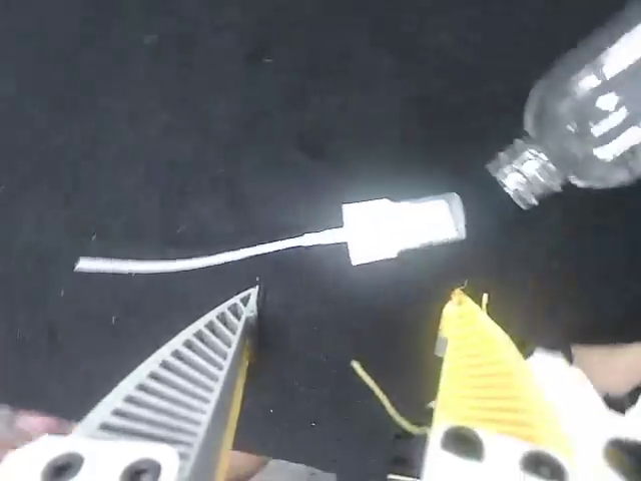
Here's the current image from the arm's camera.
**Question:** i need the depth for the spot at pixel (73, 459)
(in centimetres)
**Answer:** Approximately 7 cm.

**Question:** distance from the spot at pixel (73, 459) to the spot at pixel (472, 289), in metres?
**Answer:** Estimated: 0.17 m.

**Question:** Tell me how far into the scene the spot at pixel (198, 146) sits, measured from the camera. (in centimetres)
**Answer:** Depth: 21 cm.

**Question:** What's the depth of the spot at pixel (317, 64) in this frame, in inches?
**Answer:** Estimated at 7 in.

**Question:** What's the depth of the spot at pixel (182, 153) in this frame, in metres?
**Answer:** Maybe 0.21 m.

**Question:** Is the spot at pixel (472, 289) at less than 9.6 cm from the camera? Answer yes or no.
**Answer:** no

